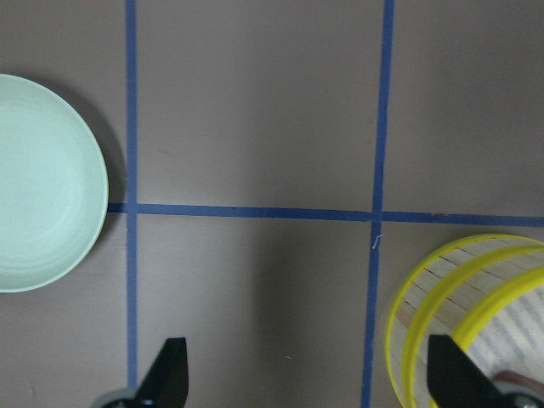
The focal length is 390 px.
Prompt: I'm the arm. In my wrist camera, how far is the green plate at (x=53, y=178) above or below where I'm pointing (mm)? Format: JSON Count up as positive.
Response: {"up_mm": 59}

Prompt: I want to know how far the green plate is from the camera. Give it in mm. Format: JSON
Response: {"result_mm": 383}

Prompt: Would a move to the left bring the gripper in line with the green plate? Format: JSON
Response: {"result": true}

